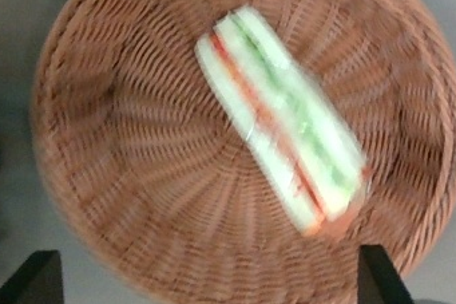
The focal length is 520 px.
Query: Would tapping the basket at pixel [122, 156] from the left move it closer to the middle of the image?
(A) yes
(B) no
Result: A
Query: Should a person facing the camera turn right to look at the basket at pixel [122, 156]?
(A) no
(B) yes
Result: B
